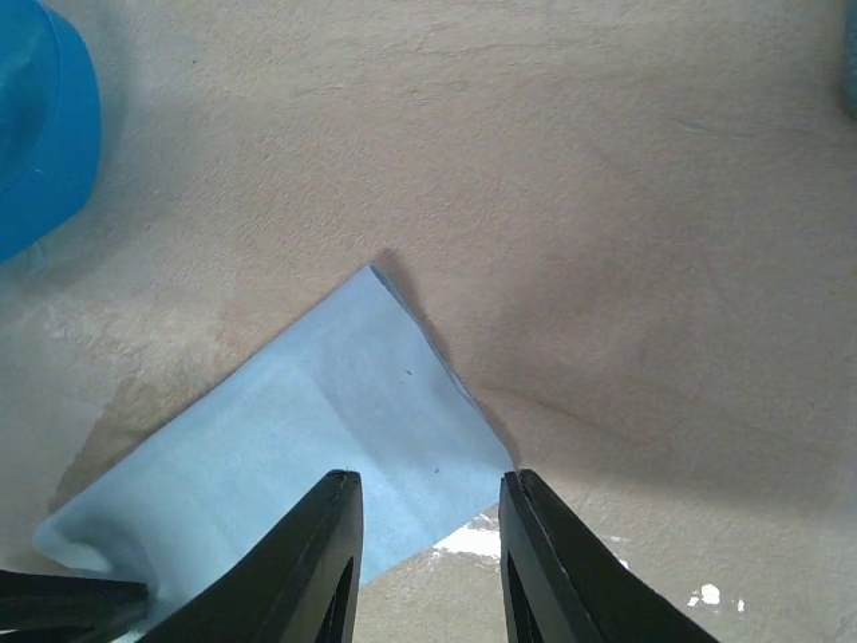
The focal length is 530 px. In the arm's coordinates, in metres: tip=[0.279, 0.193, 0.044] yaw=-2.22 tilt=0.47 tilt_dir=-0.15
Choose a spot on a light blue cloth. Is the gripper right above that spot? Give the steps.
Light blue cloth: at (352, 391)
Going straight down, the gripper lands at: (466, 447)
Gap right in the picture: about -0.030 m
Gap up in the picture: about 0.013 m
Picture right, in the arm's axes = (cos(yaw), sin(yaw)) = (cos(-2.22), sin(-2.22)) = (-0.605, -0.797)
Picture up, in the arm's axes = (-sin(yaw), cos(yaw)) = (0.797, -0.605)
Move = gap right * picture right + gap up * picture up = -0.030 * (-0.605, -0.797) + 0.013 * (0.797, -0.605) = (0.029, 0.016) m
New position = tip + move = (0.279, 0.193) + (0.029, 0.016) = (0.308, 0.209) m
Distance to move = sqrt(0.029^2 + 0.016^2) = 0.033 m
Lined up (within 0.02 m)? 0.033 >= 0.02, so no
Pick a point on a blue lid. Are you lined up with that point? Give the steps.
Blue lid: at (28, 40)
Going straight down, the gripper lands at: (466, 447)
Gap right in the picture: about -0.108 m
Gap up in the picture: about 0.101 m
Picture right, in the arm's axes = (cos(yaw), sin(yaw)) = (cos(-2.22), sin(-2.22)) = (-0.605, -0.797)
Picture up, in the arm's axes = (-sin(yaw), cos(yaw)) = (0.797, -0.605)
Move = gap right * picture right + gap up * picture up = -0.108 * (-0.605, -0.797) + 0.101 * (0.797, -0.605) = (0.146, 0.025) m
New position = tip + move = (0.279, 0.193) + (0.146, 0.025) = (0.425, 0.218) m
Distance to move = sqrt(0.146^2 + 0.025^2) = 0.148 m
Lined up (within 0.02 m)? 0.148 >= 0.02, so no
